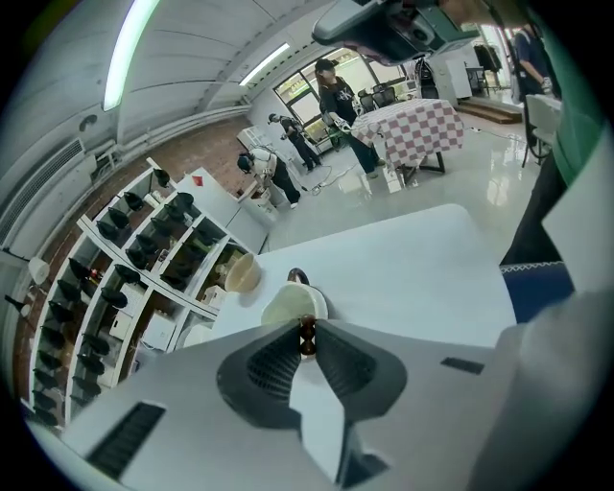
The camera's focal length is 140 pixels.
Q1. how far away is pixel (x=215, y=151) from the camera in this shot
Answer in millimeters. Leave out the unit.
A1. 2761

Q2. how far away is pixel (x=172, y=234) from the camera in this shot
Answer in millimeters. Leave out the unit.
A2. 1358

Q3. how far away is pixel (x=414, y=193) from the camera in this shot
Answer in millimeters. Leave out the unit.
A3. 1185

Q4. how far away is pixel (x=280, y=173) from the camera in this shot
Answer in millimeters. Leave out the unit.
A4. 2606

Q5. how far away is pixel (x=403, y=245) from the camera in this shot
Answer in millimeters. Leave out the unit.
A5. 224

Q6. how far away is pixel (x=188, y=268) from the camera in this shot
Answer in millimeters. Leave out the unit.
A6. 1412

